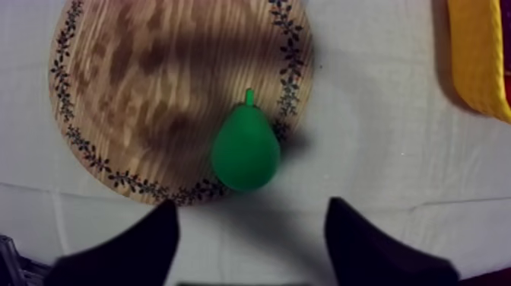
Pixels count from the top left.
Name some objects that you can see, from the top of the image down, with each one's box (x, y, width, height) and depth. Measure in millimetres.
1. round wooden board: [49, 0, 264, 205], 288 mm
2. yellow basket: [449, 0, 62, 123], 211 mm
3. green toy pear: [211, 90, 70, 102], 235 mm

